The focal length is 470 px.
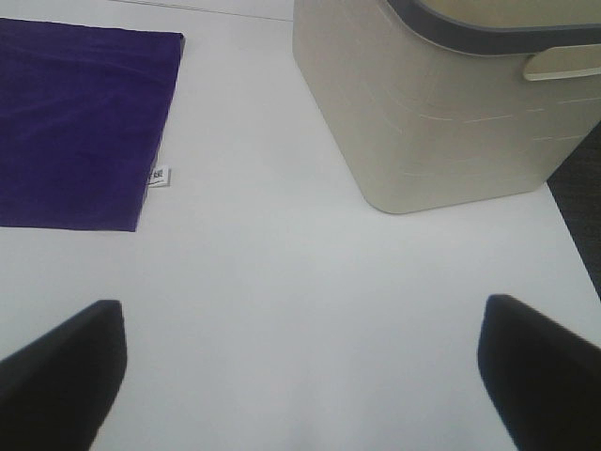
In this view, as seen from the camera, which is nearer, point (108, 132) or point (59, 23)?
point (108, 132)

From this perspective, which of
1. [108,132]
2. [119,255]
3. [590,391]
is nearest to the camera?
[590,391]

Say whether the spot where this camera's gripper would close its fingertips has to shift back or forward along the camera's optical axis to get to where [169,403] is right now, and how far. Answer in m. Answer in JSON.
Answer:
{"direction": "forward", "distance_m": 0.211}

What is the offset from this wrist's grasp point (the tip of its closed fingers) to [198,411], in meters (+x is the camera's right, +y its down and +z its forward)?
(-0.071, 0.109, 0.210)

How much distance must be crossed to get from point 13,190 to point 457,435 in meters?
0.421

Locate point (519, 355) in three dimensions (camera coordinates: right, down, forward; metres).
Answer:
(0.047, 0.032, 0.102)

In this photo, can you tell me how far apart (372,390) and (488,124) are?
22.0cm

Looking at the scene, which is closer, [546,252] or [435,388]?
[435,388]

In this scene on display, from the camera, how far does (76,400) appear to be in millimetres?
96

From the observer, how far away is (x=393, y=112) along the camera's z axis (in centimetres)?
36.6

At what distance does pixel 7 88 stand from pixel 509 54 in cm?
49.0

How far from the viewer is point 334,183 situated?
0.474m

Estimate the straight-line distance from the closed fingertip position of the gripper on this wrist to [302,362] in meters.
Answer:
0.252

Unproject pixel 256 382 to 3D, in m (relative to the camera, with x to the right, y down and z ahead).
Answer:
(-0.032, 0.127, 0.346)

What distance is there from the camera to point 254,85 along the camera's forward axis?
55.9 centimetres

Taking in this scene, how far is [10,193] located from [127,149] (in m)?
0.108

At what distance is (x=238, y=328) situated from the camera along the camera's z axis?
370 mm

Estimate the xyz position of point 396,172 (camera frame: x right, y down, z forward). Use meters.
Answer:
(0.082, -0.032, 0.401)

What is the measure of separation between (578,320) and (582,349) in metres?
0.369

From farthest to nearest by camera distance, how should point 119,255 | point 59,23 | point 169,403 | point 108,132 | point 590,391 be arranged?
point 59,23 > point 108,132 > point 119,255 > point 169,403 > point 590,391

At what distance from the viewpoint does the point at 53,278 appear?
0.383 meters

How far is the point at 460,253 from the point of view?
0.435m

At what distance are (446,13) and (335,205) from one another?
31.3cm

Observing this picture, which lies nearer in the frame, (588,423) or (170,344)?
(588,423)

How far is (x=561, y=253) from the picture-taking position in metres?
0.446

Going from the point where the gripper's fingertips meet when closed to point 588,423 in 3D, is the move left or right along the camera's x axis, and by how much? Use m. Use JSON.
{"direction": "right", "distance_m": 0.049}

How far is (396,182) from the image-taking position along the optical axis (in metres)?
0.410
